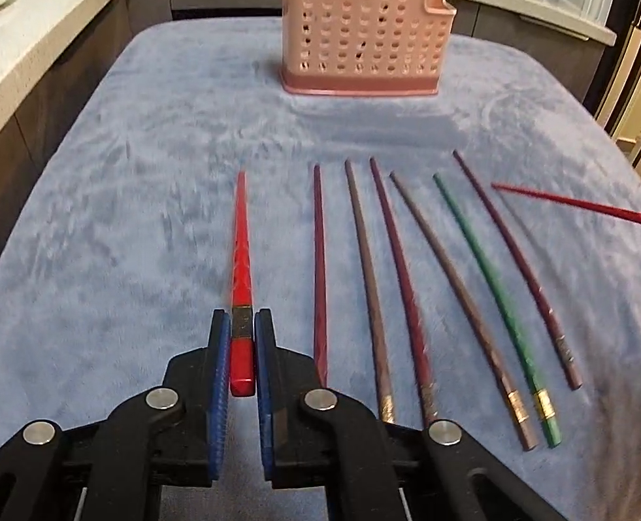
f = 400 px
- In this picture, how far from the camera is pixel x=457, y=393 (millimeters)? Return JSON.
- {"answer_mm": 226}
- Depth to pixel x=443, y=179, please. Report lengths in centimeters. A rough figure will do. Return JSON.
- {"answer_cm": 34}
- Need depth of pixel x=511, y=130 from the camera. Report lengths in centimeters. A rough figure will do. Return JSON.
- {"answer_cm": 41}
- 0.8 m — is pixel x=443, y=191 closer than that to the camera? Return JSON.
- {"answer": true}
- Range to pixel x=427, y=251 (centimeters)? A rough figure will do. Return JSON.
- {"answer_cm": 29}
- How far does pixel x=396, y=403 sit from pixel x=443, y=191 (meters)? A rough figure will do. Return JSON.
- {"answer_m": 0.19}
